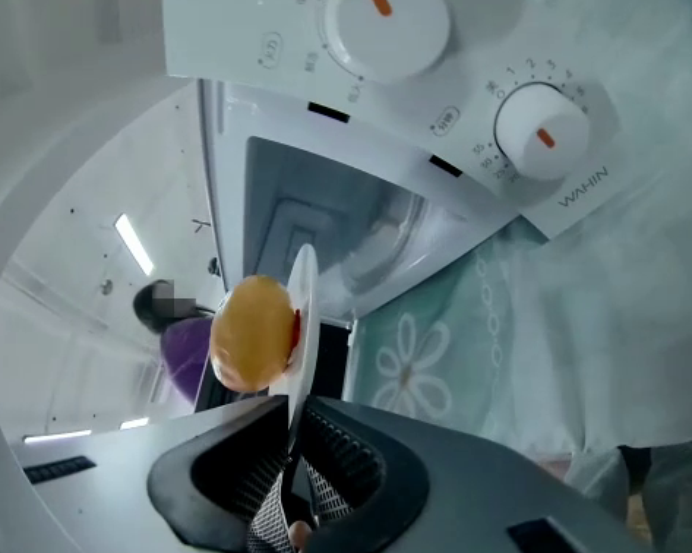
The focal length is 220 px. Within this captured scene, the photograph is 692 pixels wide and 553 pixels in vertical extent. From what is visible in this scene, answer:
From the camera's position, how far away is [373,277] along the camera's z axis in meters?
0.297

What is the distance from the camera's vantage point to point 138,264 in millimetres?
2124

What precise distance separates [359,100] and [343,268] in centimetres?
33.9

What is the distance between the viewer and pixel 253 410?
0.258 ft

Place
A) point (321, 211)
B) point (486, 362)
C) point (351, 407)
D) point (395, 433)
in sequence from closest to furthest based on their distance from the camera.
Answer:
point (395, 433) < point (351, 407) < point (486, 362) < point (321, 211)

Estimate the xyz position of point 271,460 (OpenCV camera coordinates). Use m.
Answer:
(-0.030, 0.084, 0.078)

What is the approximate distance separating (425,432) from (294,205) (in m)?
0.476

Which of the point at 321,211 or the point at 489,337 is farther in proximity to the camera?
the point at 321,211

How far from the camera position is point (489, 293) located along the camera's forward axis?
18.9 centimetres

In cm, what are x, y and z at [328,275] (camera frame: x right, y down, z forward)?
(-3.4, -0.1, 43.1)

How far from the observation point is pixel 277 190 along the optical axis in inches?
17.33

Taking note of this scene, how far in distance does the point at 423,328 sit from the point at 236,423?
0.229m

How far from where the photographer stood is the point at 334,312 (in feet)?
1.270

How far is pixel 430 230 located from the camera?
21.1 cm

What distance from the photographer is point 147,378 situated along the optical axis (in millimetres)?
3115

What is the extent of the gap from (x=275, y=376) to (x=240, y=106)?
16.9 centimetres

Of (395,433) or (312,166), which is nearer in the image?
(395,433)

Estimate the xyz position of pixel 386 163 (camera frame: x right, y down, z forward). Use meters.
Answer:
(0.028, -0.071, 0.134)

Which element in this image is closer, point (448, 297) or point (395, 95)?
point (395, 95)

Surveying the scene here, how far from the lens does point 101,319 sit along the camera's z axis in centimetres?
206.7

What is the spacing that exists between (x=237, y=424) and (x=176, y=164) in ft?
16.506

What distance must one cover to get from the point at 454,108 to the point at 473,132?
1.6 cm

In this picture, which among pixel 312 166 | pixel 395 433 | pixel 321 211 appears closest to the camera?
pixel 395 433
